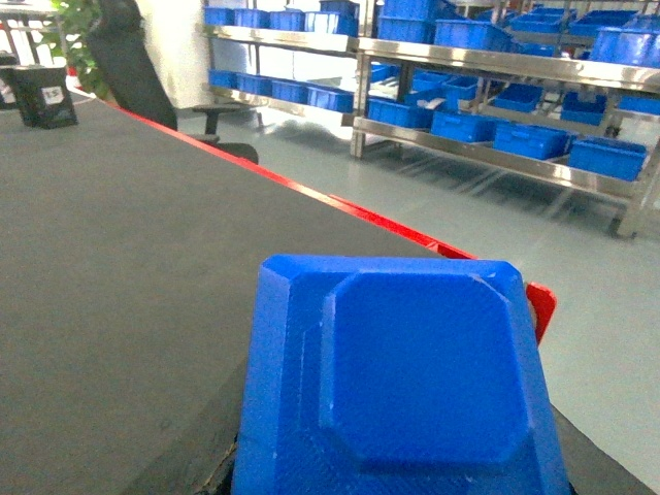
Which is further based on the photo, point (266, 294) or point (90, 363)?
point (90, 363)

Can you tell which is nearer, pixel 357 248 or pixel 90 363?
pixel 90 363

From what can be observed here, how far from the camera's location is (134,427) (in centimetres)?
31.0

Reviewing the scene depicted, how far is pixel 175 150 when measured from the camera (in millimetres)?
920

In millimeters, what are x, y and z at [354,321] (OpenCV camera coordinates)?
(2, 10, 64)

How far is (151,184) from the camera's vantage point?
0.747m

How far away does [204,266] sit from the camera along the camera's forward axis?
51.1 centimetres

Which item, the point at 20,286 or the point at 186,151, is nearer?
the point at 20,286

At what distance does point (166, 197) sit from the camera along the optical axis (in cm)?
69.4

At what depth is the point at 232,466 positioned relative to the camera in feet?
0.203

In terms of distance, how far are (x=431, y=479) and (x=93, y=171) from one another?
89.1 cm

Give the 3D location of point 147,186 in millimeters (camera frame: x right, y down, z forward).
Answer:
(-340, -128, 737)

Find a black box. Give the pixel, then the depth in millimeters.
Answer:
(41, 96), 969 millimeters

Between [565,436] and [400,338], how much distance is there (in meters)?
0.032

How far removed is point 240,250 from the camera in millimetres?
553

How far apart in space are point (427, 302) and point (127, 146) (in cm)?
101.2

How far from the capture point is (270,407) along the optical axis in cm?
6.1
